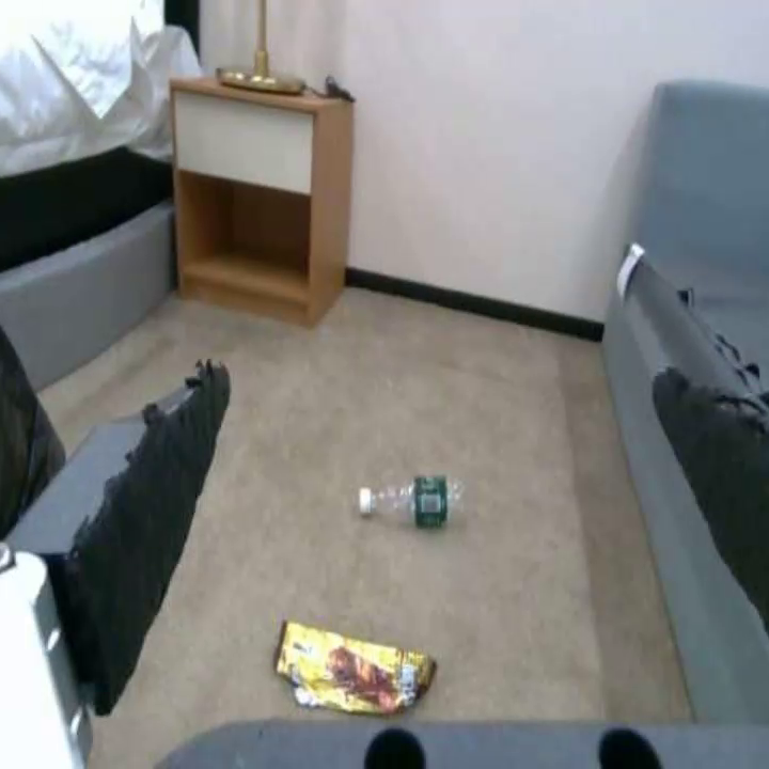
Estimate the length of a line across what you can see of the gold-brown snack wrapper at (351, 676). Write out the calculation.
Actual size ~ 18.9 cm
Endpoints: (275, 658), (423, 693)
Apparent size = sqrt((423 - 275)**2 + (693 - 658)**2) = 152 px
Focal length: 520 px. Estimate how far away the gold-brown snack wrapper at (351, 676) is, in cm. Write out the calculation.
Distance from the camera = focal length * actual size / apparent size = 520 * 18.9 / 152 = 64.7 cm
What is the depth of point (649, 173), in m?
1.341
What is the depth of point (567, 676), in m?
0.711
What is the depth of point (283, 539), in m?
0.834
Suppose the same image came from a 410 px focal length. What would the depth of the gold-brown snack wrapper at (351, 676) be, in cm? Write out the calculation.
Distance from the camera = focal length * actual size / apparent size = 410 * 18.9 / 152 = 51.0 cm
